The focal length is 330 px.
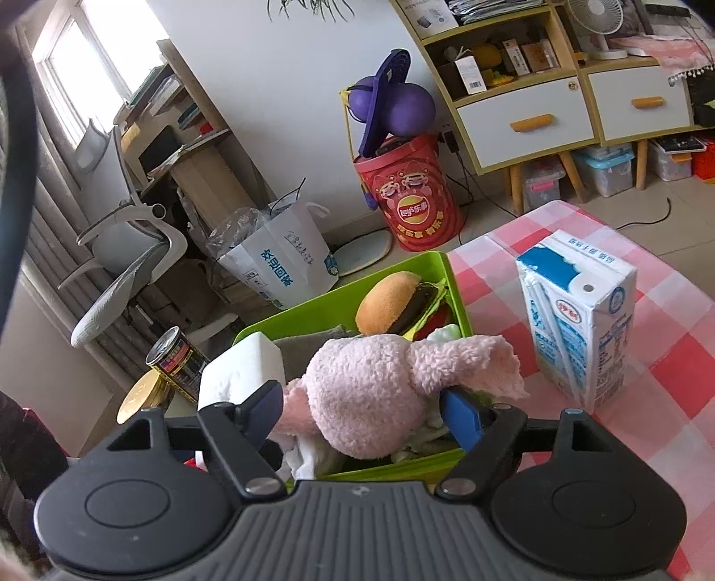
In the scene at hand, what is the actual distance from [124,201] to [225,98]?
0.561 metres

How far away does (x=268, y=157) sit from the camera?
47.84 inches

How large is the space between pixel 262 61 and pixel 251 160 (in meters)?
0.433

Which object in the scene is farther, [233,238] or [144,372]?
[144,372]

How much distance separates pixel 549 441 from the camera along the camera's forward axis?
0.255 feet

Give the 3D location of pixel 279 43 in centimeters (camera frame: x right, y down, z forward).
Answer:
(-28.3, -93.9, 86.1)

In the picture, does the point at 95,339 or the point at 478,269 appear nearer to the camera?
the point at 478,269

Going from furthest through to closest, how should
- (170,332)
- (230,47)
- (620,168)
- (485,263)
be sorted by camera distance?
1. (230,47)
2. (620,168)
3. (485,263)
4. (170,332)

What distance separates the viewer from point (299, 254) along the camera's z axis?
3.571 ft

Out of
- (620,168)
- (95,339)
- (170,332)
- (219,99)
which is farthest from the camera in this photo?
(95,339)

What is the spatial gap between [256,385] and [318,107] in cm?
113.3

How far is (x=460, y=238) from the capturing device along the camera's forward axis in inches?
39.32

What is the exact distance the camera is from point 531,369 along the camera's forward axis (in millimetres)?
234

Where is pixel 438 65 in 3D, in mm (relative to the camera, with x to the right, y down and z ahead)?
(207, -649, 687)

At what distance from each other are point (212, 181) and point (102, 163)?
0.506 metres

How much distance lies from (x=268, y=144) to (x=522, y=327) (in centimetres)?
123.2

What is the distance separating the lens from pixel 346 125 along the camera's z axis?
1.062 m

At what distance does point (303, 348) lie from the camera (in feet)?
0.992

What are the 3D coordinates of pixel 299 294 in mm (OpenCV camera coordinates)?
(-206, -56, 1128)

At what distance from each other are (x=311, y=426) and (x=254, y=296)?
3.927ft

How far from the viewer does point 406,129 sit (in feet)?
2.725

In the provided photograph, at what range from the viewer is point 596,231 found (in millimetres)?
299

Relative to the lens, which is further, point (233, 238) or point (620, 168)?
point (233, 238)
